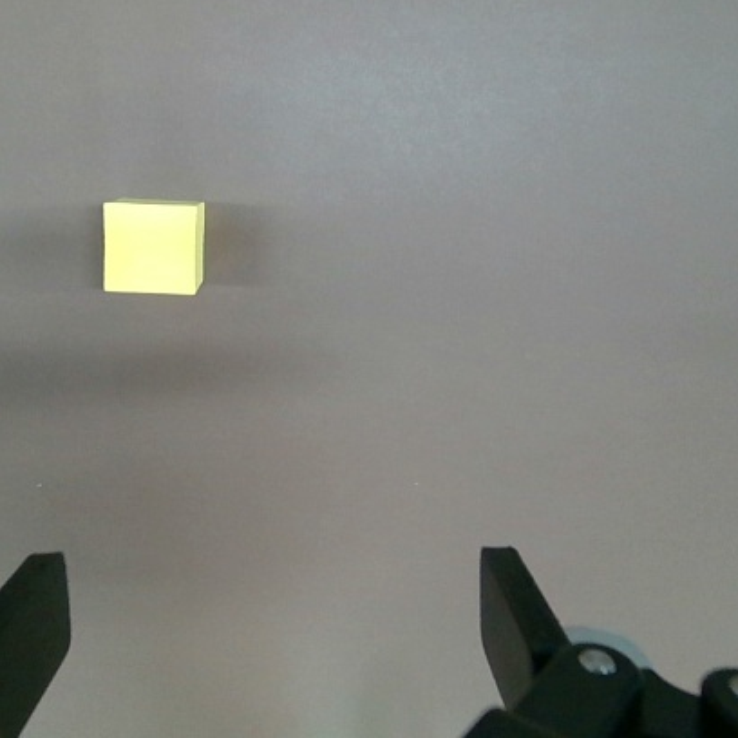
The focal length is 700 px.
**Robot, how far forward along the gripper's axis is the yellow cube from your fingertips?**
approx. 31.3cm

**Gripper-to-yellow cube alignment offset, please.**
9.7cm to the left / 6.9cm up

